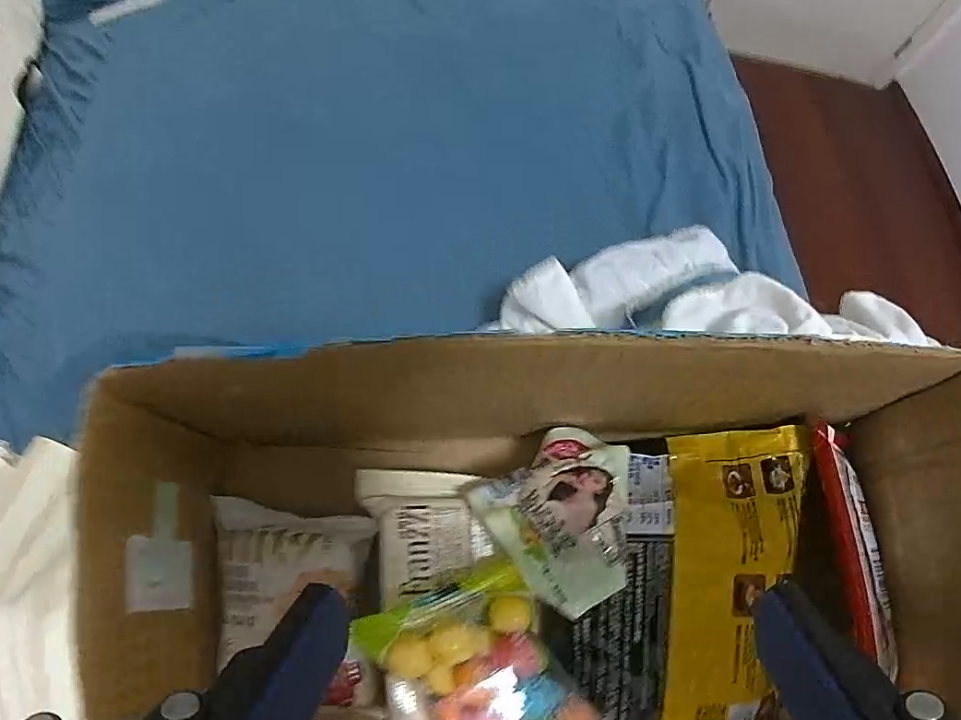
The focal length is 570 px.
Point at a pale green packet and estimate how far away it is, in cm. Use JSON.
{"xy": [556, 513], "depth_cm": 19.6}
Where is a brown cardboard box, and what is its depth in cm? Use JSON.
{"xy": [279, 433], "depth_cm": 22.0}
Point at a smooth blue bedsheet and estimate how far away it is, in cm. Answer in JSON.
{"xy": [347, 134], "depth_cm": 66.4}
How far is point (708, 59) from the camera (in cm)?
71.7
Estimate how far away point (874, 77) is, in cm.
130.5
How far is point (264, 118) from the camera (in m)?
0.66
